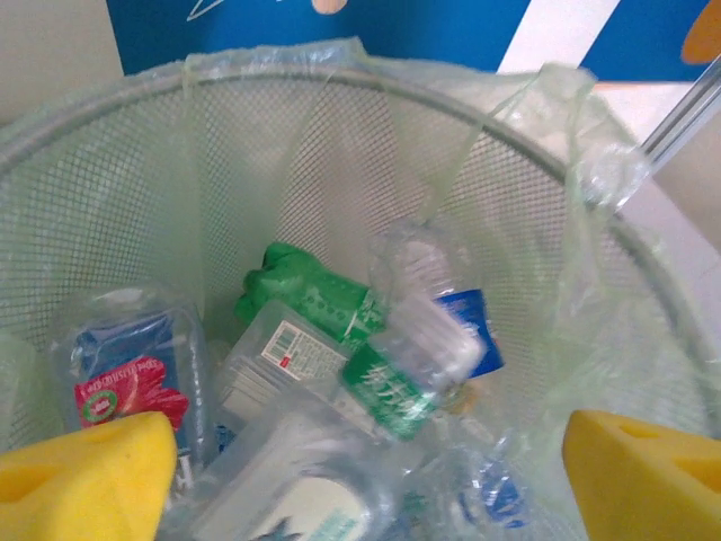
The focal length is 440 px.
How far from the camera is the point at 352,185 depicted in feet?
0.823

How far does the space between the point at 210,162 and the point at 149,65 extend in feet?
0.905

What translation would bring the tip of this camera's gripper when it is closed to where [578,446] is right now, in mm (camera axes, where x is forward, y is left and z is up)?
(-5, -42, -1)

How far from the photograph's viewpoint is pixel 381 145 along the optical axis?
23.5 centimetres

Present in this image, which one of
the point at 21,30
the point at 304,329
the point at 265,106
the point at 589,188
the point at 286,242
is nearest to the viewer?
the point at 589,188

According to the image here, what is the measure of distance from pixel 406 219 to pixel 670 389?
0.150 meters

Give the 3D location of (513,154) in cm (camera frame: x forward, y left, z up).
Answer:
(21.8, -7.5, 5.7)

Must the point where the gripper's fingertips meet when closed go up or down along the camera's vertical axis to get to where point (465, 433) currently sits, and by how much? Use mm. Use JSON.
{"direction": "down", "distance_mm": 43}

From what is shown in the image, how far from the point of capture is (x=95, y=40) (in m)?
0.375

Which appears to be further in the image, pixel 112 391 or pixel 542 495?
pixel 542 495

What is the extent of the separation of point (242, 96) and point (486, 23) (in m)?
0.391

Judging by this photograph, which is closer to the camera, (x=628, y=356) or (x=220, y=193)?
(x=628, y=356)

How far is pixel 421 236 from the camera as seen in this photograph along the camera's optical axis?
9.49 inches

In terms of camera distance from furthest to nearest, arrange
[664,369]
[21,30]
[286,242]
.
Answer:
1. [21,30]
2. [286,242]
3. [664,369]

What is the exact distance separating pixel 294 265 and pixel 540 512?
182 millimetres

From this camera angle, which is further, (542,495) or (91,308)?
(542,495)

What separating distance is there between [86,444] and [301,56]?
7.24 inches

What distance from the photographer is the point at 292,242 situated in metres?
0.274

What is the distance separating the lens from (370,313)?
0.269m

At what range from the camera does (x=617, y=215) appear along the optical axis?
0.185 meters

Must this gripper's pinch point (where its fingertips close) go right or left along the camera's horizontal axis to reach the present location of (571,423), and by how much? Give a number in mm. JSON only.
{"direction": "right", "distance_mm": 42}

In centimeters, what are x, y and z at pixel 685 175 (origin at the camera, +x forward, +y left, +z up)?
(74.8, -55.4, 16.2)

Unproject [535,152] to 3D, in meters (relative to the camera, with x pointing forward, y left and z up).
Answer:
(0.212, -0.084, 0.056)

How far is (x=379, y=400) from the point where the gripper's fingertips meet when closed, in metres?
0.079

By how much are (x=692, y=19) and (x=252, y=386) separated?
71.2cm

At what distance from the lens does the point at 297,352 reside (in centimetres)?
22.3

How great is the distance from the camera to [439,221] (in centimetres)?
25.5
